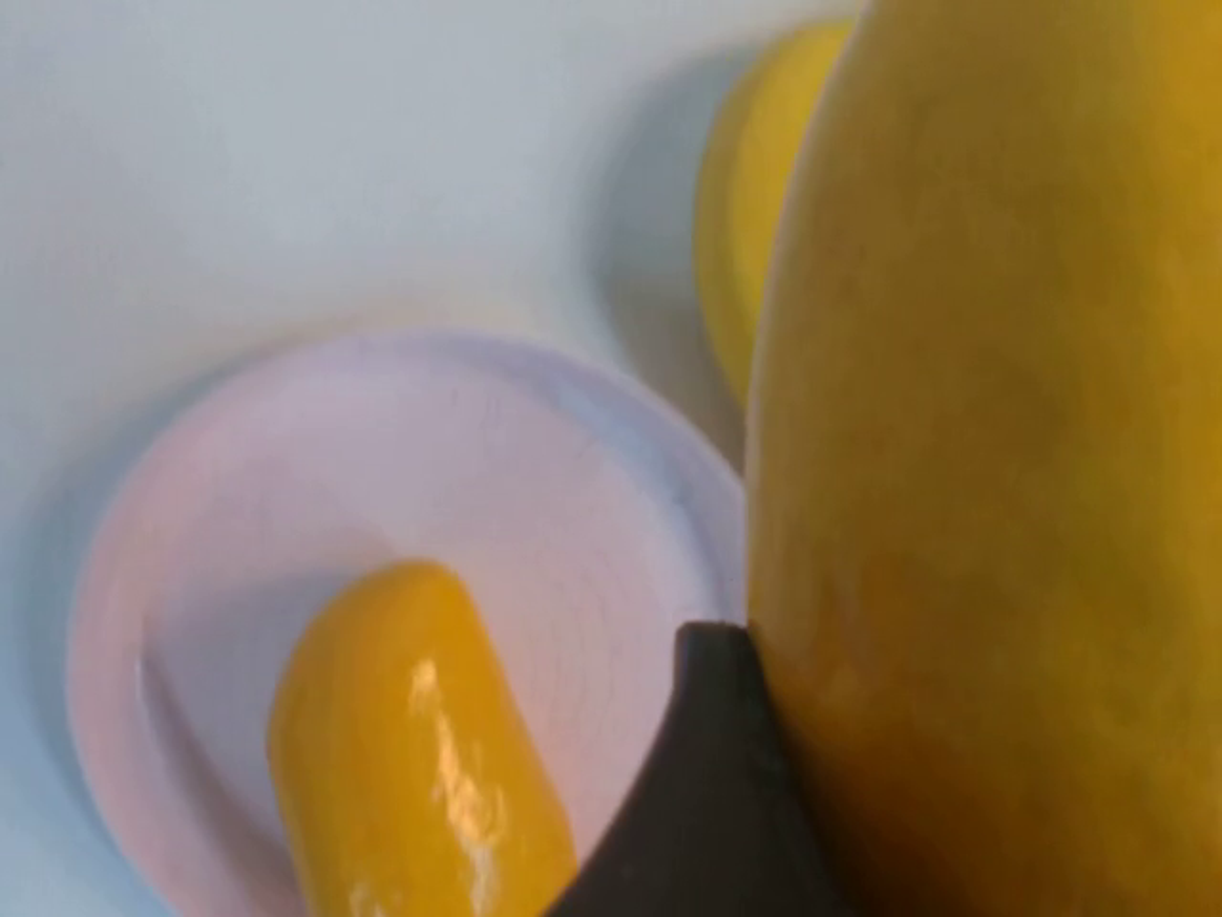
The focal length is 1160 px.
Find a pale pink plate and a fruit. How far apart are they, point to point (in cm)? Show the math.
Pale pink plate: at (510, 463), depth: about 30.2 cm
Fruit: at (413, 788), depth: about 25.7 cm
Offset across the image: about 7.5 cm
Depth offset = 30.2 - 25.7 = 4.5 cm
Straight-line distance = sqrt(offset across the image^2 + depth offset^2) = sqrt(7.5^2 + 4.5^2) = 8.7 cm
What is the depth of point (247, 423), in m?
0.295
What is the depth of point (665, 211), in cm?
30.4
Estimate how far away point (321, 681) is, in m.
0.267
